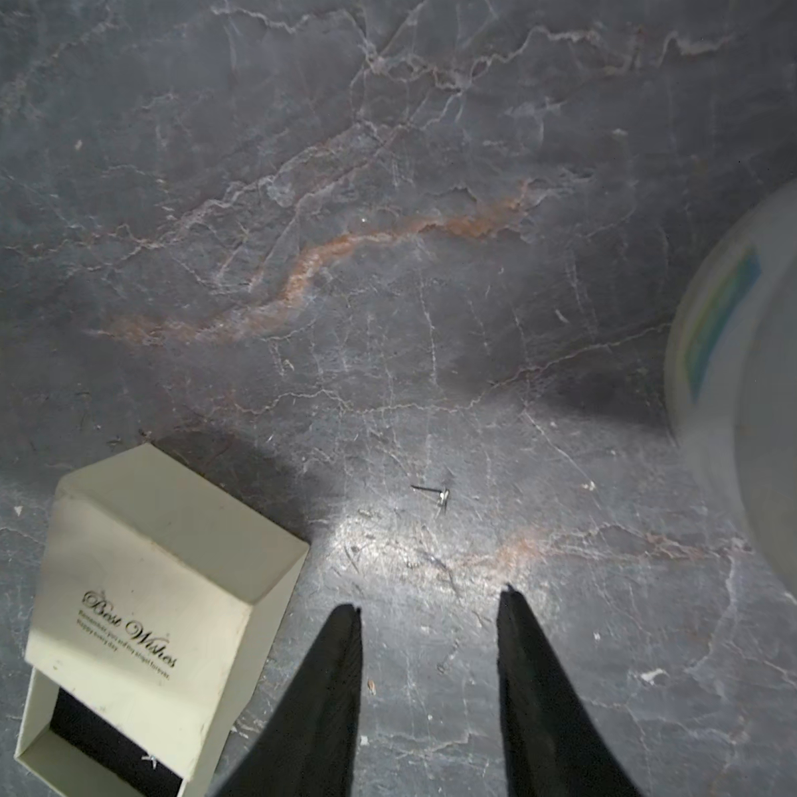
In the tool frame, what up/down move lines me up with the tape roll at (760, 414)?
Up by 4.7 centimetres.

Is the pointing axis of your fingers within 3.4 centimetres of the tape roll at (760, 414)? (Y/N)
N.

